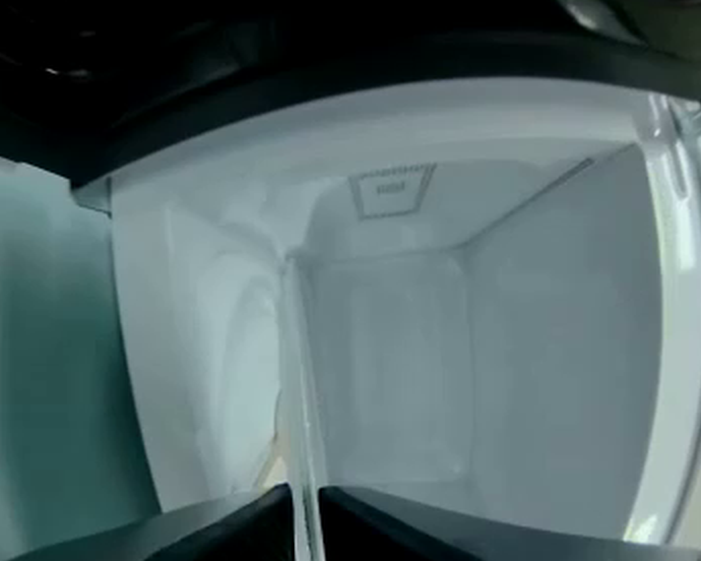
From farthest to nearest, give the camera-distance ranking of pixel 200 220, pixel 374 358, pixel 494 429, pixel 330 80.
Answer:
pixel 374 358 → pixel 494 429 → pixel 200 220 → pixel 330 80

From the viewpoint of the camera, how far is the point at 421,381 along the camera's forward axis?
34.2 cm

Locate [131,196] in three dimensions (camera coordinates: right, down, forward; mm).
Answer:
(-85, -37, 104)

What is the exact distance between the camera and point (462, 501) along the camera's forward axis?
306mm

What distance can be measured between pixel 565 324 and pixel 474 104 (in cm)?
16.2

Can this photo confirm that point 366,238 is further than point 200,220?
Yes

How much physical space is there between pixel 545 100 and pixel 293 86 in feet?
0.248

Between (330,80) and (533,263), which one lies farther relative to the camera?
(533,263)

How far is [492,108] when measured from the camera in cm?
8.9

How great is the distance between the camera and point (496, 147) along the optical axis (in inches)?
4.05

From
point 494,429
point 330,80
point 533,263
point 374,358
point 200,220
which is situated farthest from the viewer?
point 374,358

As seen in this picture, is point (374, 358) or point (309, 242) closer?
point (309, 242)

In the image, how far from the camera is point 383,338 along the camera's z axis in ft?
1.141

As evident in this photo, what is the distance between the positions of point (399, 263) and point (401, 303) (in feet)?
0.149

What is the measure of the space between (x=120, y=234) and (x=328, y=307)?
259 millimetres

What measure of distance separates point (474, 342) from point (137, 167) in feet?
1.102

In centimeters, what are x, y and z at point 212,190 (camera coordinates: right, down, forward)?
(-5.3, -3.7, 11.3)

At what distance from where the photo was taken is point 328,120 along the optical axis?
93 millimetres

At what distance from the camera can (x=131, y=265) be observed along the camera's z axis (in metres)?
0.103

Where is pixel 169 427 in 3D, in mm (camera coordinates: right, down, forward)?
(-71, 57, 99)

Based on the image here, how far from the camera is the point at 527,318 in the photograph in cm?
23.2

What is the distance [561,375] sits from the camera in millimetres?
188

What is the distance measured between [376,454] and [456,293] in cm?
21.2
